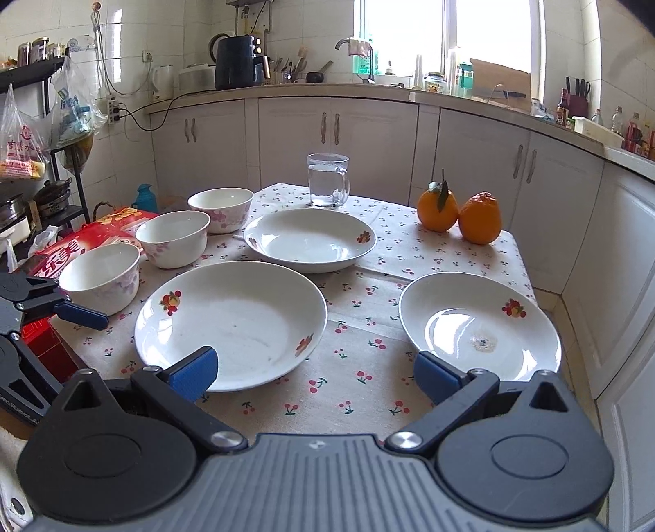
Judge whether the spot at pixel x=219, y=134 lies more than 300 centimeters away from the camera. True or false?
false
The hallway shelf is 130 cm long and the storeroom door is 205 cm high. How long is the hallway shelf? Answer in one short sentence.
The hallway shelf is 130 cm long.
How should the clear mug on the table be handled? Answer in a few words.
Keep it upright; grip gently.
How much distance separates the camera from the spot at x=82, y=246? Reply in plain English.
Around 50.5 centimeters.
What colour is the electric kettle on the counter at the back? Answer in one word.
Black
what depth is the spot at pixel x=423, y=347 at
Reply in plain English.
The spot at pixel x=423, y=347 sits about 27.1 centimeters away.
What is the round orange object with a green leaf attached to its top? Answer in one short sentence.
It is an orange citrus fruit.
